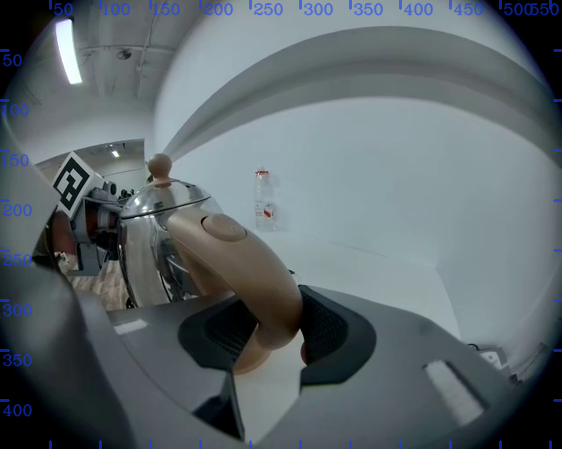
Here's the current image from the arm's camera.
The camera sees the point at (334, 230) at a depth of 48.7 cm.
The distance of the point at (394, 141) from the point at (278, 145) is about 43.2 cm.
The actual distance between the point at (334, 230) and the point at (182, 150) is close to 161.4 cm.
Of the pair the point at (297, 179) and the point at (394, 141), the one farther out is the point at (297, 179).
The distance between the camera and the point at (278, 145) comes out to 52.1 cm.
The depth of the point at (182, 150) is 111.5 cm.
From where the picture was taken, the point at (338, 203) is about 45.0 cm away.
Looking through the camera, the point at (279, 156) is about 53.4 cm away.
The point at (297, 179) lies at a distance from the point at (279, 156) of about 13.4 cm.
